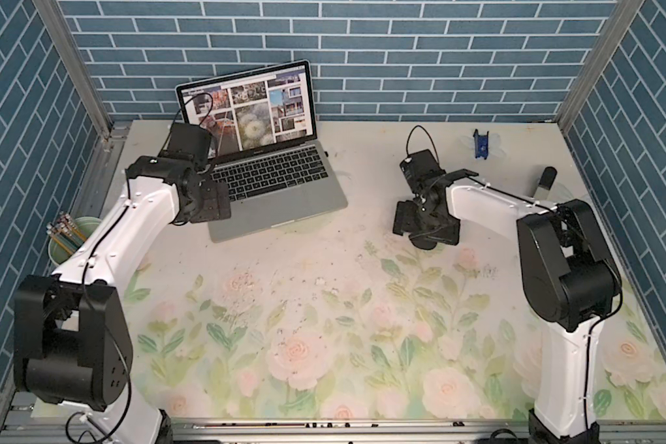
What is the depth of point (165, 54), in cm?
110.1
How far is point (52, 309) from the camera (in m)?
0.49
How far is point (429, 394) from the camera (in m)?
0.82
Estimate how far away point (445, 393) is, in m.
0.83
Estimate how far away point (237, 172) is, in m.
1.12
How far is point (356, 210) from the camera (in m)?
1.07
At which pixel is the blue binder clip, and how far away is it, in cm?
(482, 142), 117.4 cm
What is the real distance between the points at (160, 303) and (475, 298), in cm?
61.4
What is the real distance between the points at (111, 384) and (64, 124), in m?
0.79
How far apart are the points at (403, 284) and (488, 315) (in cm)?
16.8
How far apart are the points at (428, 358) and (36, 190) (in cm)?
82.8
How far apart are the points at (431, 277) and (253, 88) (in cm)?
55.9
